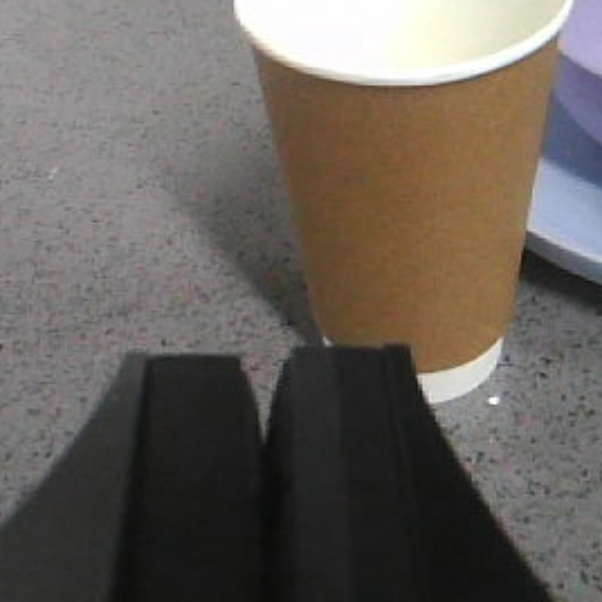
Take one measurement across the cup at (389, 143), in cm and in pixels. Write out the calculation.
Real span ≈ 7.1 cm
Endpoints: (270, 120), (533, 172)
Span in pixels = √((533 − 270)² + (172 − 120)²) = 268 px
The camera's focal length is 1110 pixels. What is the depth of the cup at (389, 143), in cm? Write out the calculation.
Depth = focal length × real span / span in pixels = 1110 × 7.1 / 268 = 29.4 cm
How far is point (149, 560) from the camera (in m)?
0.08
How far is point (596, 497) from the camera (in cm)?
30.8
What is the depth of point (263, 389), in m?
0.35
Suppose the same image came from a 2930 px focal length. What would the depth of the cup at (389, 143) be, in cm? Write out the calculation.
Depth = focal length × real span / span in pixels = 2930 × 7.1 / 268 = 77.6 cm
